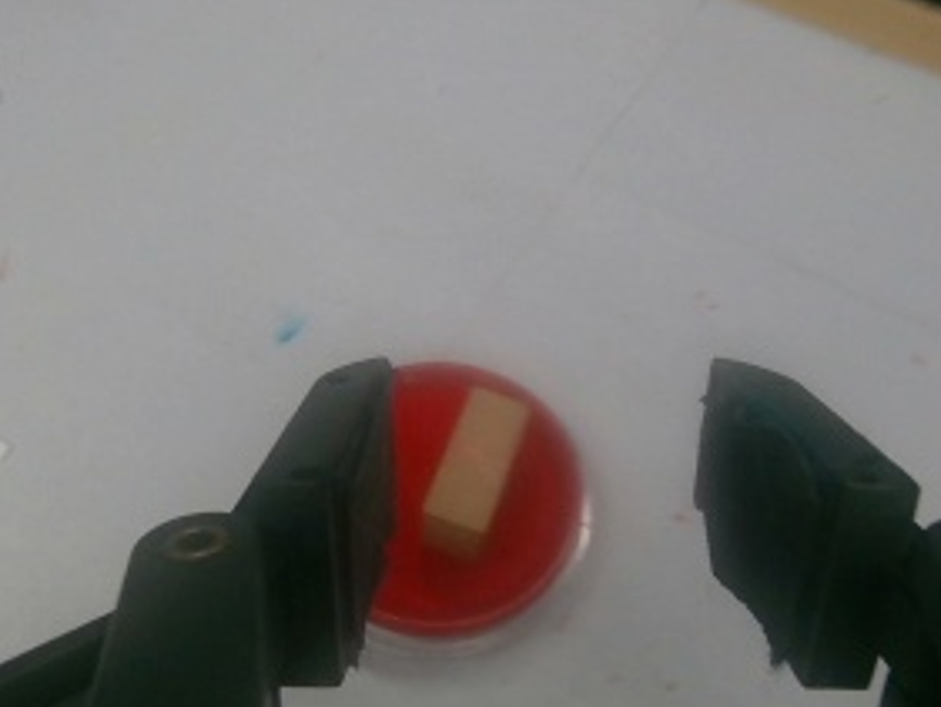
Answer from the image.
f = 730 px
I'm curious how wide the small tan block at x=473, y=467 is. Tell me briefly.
The width of the small tan block at x=473, y=467 is 1.7cm.

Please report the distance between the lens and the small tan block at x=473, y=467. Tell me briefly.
The small tan block at x=473, y=467 lies at roughly 17.5cm from the camera.

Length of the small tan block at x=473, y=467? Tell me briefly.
A ruler laid along the small tan block at x=473, y=467 would read about 4.0cm.

